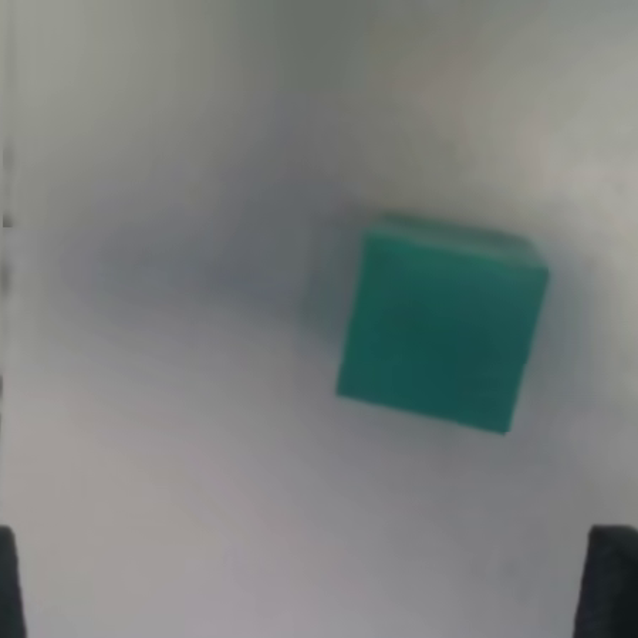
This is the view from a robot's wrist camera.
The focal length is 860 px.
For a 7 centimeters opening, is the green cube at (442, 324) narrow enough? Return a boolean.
true
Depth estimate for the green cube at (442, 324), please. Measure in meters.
0.19 meters
